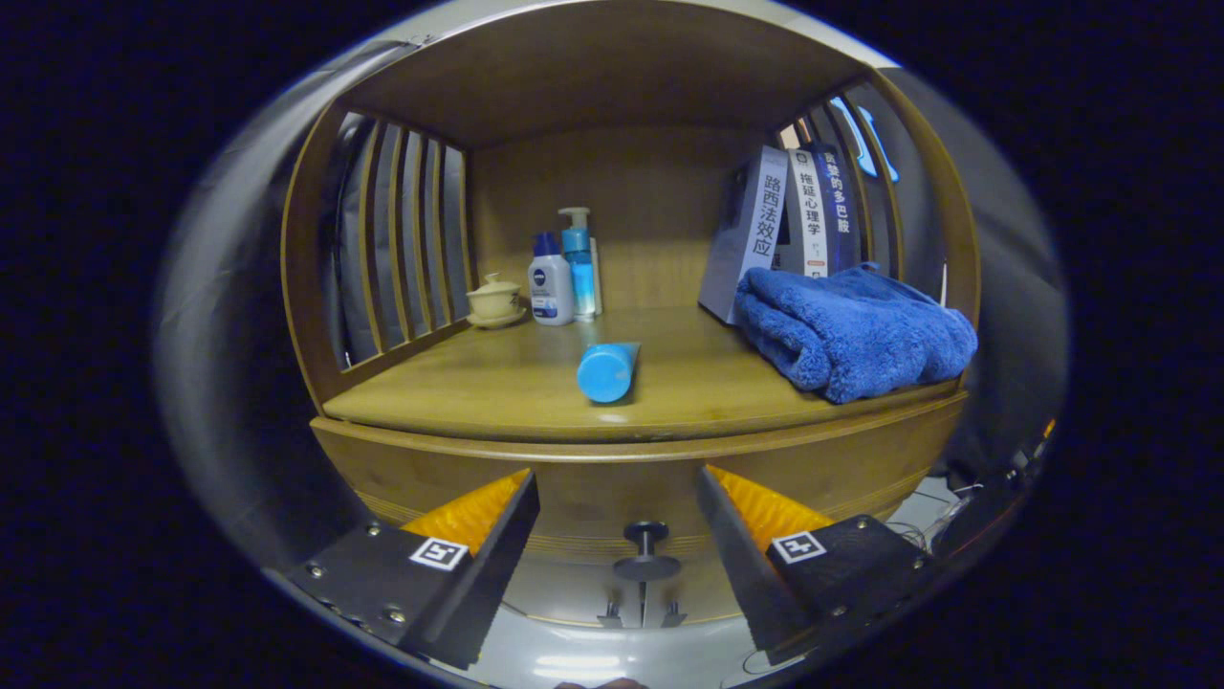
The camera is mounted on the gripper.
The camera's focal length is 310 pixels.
**How wide do my fingers need to spread to hold the blue tube located at x=605, y=369?**
about 30 mm

**Guess how far the blue towel located at x=856, y=336 is from the lens.**
about 129 mm

